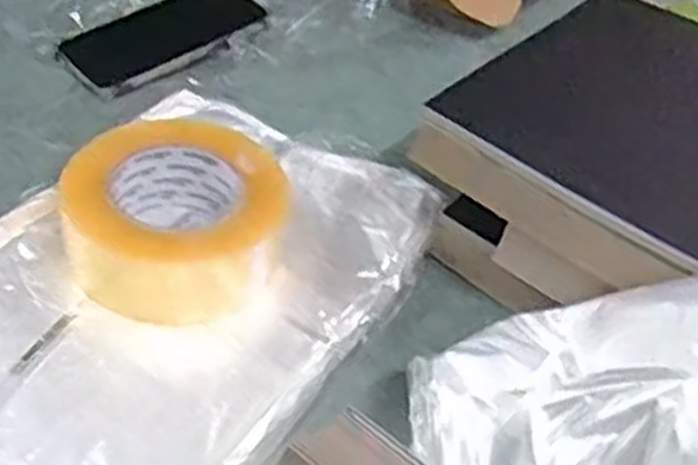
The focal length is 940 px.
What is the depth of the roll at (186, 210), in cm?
55.8
